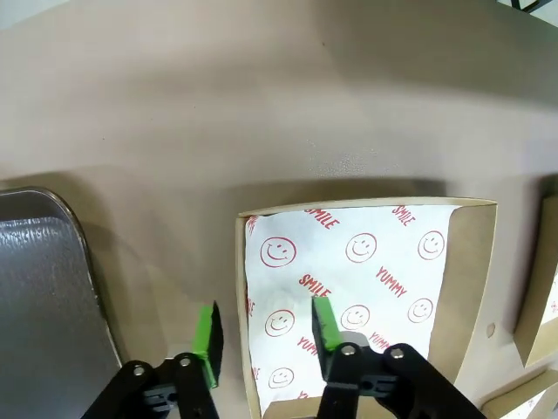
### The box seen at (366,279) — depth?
~16.8 cm

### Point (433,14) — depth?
~13.7 cm

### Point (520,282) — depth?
~18.5 cm

